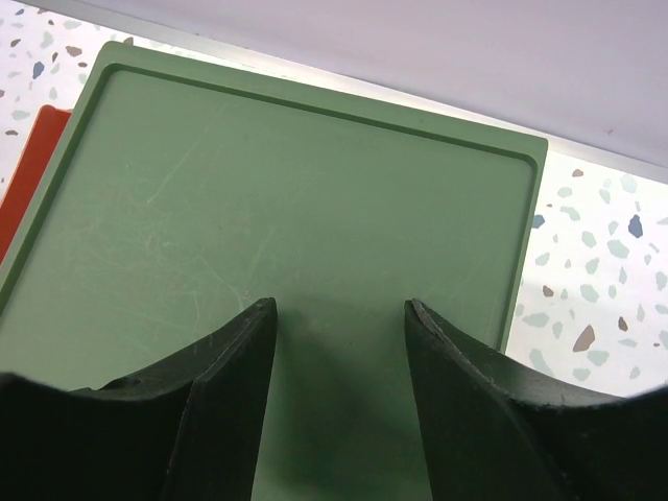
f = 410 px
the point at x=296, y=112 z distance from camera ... 17.3 centimeters.
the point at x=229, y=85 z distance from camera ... 17.5 centimeters.
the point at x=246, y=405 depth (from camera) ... 10.5 centimeters.
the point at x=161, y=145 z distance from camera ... 17.5 centimeters.
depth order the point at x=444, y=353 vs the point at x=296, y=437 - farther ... The point at x=296, y=437.
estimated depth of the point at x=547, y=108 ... 39.2 centimeters.
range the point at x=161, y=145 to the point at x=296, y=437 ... 13.1 centimeters.
